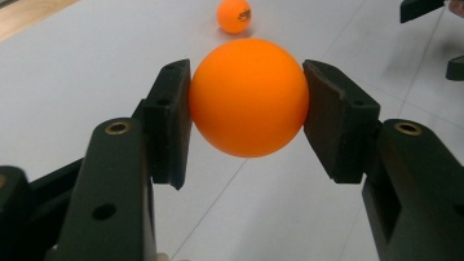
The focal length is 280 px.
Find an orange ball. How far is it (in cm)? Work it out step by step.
Position in the image: (233, 8)
Opposite edges: (217, 14), (251, 14)
Size in the image = 251 - 217 = 34 px
Physical size ~ 3.7 cm
Distance from the camera = focal length * physical size / size in the image = 280 * 3.7 / 34 = 30.5 cm
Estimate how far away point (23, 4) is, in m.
0.39
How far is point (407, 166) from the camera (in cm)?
6.2
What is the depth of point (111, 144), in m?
0.07
